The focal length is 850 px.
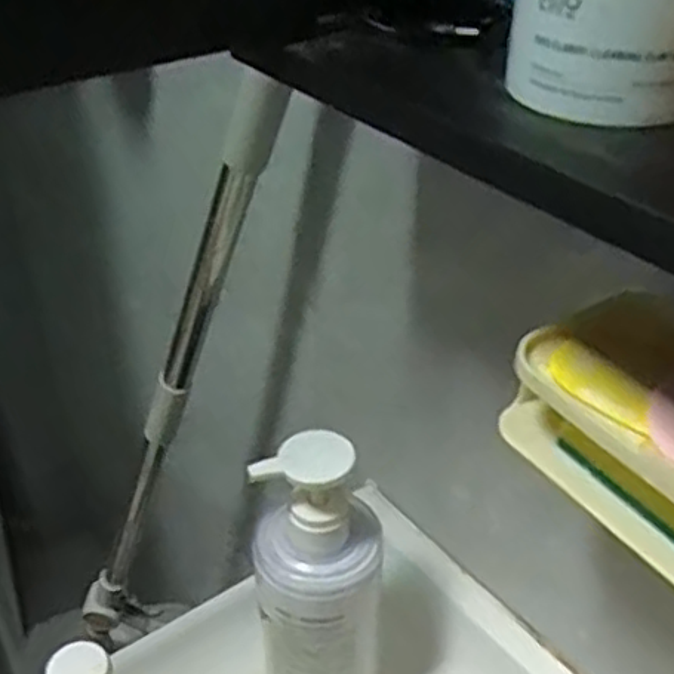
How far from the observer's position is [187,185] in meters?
0.998

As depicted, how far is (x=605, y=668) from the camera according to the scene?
52.1 cm

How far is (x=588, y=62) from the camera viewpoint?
0.280 meters

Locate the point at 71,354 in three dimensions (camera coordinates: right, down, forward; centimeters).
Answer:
(-39.4, 2.7, 124.3)

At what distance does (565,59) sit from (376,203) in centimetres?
27.0

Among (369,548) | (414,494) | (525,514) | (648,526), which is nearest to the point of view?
(648,526)

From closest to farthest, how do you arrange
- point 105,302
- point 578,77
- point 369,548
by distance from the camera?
1. point 578,77
2. point 369,548
3. point 105,302

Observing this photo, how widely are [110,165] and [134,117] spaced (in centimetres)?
10.2

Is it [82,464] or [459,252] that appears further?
[82,464]

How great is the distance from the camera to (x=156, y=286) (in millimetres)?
1194

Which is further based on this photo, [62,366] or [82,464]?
[82,464]

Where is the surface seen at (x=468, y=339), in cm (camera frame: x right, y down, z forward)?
(8.5, 0.2, 55.7)

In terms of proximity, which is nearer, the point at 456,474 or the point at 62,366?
the point at 456,474

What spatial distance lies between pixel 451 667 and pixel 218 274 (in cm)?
32.9

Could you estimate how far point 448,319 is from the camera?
1.841 ft

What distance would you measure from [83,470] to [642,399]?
1.228m

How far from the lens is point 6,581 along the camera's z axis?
143.0cm

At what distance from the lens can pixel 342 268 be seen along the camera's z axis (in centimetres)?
61.3

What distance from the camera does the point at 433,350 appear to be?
584 mm

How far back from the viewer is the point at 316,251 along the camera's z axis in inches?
24.51

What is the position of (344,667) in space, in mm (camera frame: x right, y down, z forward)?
(5, 205, 517)

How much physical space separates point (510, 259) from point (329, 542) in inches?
7.84

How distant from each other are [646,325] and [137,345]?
1.010m
